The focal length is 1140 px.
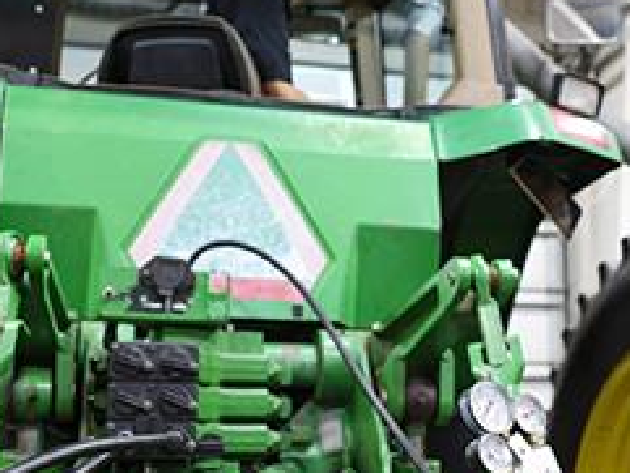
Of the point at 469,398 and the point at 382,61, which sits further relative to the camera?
the point at 382,61

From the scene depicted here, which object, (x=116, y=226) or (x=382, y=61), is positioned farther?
(x=382, y=61)

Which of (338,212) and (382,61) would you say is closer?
(338,212)

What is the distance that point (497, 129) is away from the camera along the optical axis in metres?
2.94

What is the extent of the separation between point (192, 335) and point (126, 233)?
367 mm

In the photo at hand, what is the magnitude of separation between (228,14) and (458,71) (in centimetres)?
73

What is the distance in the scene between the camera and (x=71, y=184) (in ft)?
8.88

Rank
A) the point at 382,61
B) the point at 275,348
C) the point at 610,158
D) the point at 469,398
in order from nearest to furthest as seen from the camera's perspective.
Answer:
the point at 469,398
the point at 275,348
the point at 610,158
the point at 382,61

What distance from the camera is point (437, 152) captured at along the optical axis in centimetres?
301

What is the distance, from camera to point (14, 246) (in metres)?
2.22

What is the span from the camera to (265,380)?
2.40 metres

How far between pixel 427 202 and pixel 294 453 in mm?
764

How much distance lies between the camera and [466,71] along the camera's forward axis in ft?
11.6

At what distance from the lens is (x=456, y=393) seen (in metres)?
2.52

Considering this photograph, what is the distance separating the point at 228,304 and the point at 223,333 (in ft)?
0.25

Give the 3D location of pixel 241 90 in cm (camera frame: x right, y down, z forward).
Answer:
(-19, -40, 316)

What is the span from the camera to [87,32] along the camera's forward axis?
4.74 meters

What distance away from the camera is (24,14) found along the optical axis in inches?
132

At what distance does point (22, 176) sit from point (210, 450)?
0.86 metres

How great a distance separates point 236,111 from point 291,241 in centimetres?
37

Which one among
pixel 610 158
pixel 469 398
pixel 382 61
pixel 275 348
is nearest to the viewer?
pixel 469 398

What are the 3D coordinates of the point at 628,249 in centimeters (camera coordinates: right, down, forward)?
(88, 4, 314)

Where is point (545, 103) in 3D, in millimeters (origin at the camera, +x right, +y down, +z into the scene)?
(654, -380, 3204)
